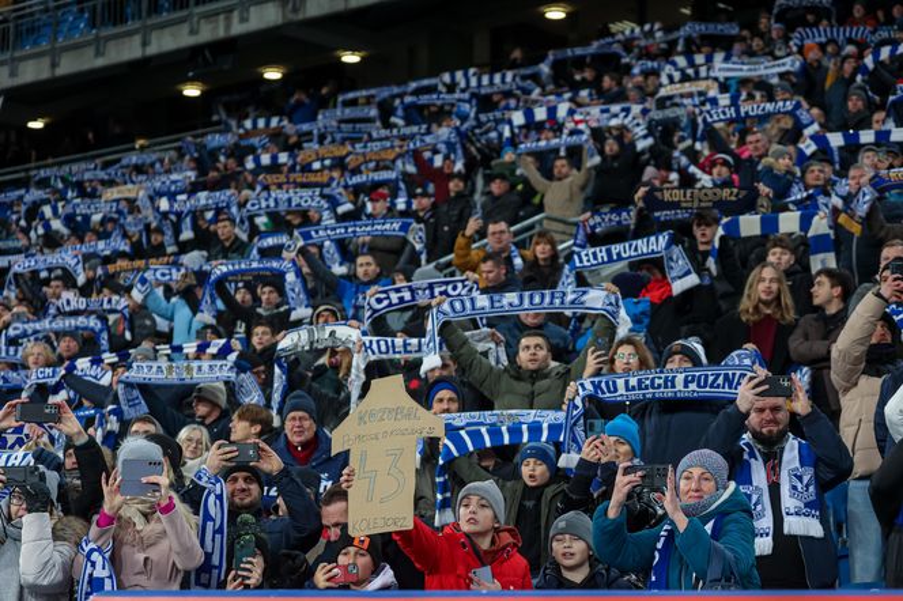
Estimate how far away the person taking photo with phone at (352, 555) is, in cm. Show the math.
Opposite edges: (306, 584), (398, 587)
True span parallel to the image plane ≈ 36.6 cm
Span in pixels = √((398 - 306)² + (587 - 584)²) = 92 px
Focal length ≈ 3360 px
Depth = focal length · true span / span in pixels = 3360 · 36.6 / 92 = 1336.7 cm
